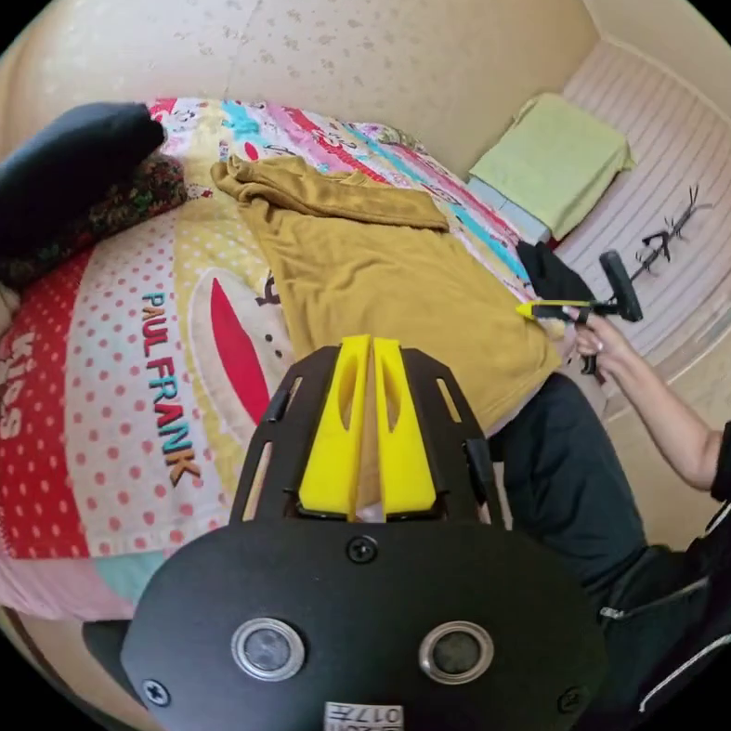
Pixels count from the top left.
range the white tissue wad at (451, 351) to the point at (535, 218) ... White tissue wad not visible
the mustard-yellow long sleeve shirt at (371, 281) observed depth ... 33.7 cm
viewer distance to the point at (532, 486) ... 39.0 cm
